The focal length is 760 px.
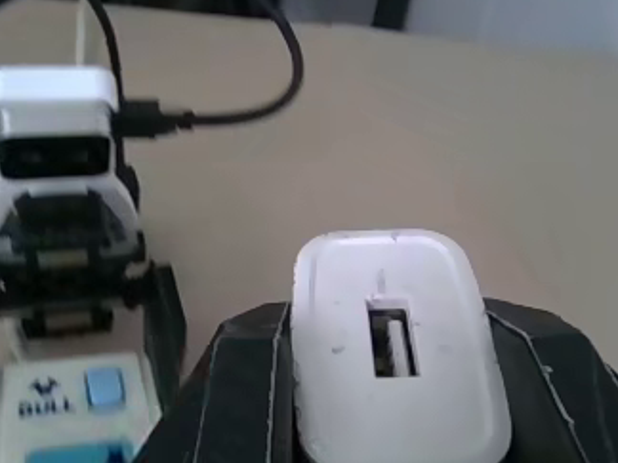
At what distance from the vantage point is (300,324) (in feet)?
0.284

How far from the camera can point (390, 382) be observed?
3.15 inches

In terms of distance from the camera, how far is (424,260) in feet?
0.306

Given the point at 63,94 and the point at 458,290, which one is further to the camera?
the point at 63,94

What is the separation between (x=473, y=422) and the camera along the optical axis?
0.076 m

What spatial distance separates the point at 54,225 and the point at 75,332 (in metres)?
0.060

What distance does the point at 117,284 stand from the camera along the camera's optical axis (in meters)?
0.326

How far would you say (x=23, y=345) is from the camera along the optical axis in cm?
33.4

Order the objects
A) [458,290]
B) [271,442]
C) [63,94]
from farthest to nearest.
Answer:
[63,94] → [458,290] → [271,442]

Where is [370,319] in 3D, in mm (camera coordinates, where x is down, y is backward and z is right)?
(10, -89, 7)

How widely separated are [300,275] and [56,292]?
250 mm

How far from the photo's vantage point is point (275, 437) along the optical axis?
6.6 centimetres

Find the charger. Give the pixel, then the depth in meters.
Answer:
(395,366), 0.083 meters

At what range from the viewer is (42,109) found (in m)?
0.277

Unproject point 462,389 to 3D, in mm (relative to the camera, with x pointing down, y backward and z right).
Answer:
(17, -79, 16)

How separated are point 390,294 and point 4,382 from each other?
23.0 centimetres

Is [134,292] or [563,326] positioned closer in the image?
[563,326]
